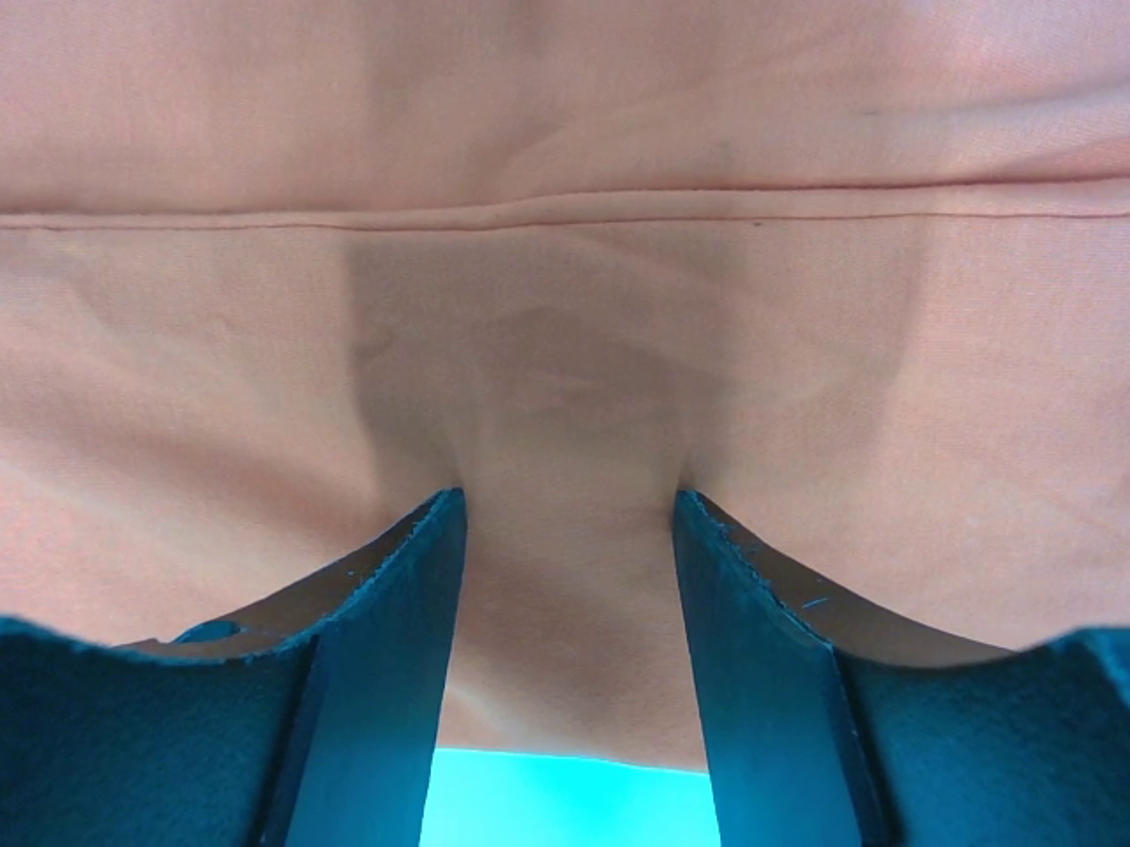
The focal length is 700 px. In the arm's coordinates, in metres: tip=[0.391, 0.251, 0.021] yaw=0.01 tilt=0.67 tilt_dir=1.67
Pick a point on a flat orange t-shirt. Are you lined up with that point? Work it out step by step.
Flat orange t-shirt: pixel (565, 265)
Where the gripper would land if lowered straight down: (556, 493)
Error right in the image ≈ 0.002 m
Error up in the image ≈ 0.047 m
Image right, in the arm's axes = (cos(yaw), sin(yaw)) = (cos(0.01), sin(0.01)) = (1.000, 0.010)
Image up, in the arm's axes = (-sin(yaw), cos(yaw)) = (-0.010, 1.000)
Move = error right * image right + error up * image up = 0.002 * (1.000, 0.010) + 0.047 * (-0.010, 1.000) = (0.002, 0.047) m
Goal = tip + move = (0.391, 0.251) + (0.002, 0.047) = (0.393, 0.298) m
Distance to move = sqrt(0.002^2 + 0.047^2) = 0.047 m
Lined up (within 0.02 m)? 0.047 >= 0.02, so no
